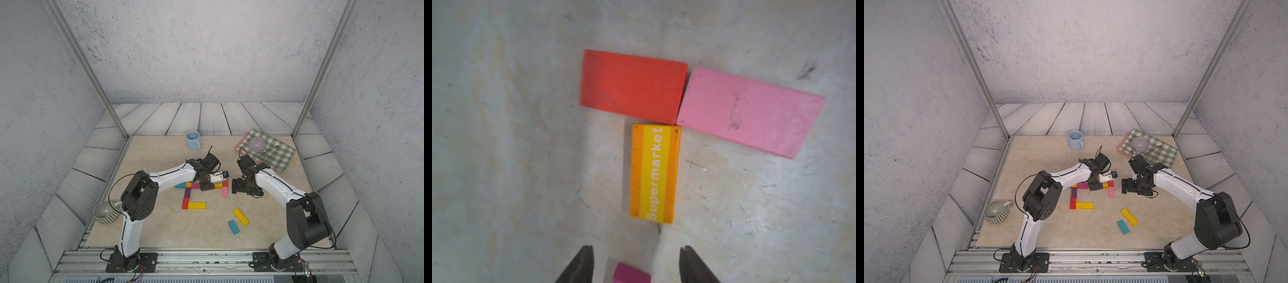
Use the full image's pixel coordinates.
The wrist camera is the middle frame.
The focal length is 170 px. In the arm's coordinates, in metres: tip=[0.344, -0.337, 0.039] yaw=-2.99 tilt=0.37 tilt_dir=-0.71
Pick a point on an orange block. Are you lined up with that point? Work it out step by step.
Orange block: pixel (654, 174)
Spot straight below the gripper: (639, 222)
Gap right in the image ≈ 0.012 m
Gap up in the image ≈ 0.040 m
Image right, in the arm's axes = (cos(yaw), sin(yaw)) = (cos(-2.99), sin(-2.99)) = (-0.989, -0.151)
Image up, in the arm's axes = (-sin(yaw), cos(yaw)) = (0.151, -0.989)
Move = gap right * image right + gap up * image up = 0.012 * (-0.989, -0.151) + 0.040 * (0.151, -0.989) = (-0.006, -0.041) m
New position = tip + move = (0.344, -0.337) + (-0.006, -0.041) = (0.338, -0.378) m
Distance to move = sqrt((-0.006)^2 + (-0.041)^2) = 0.041 m
Lined up (within 0.02 m)? 0.041 >= 0.02, so no
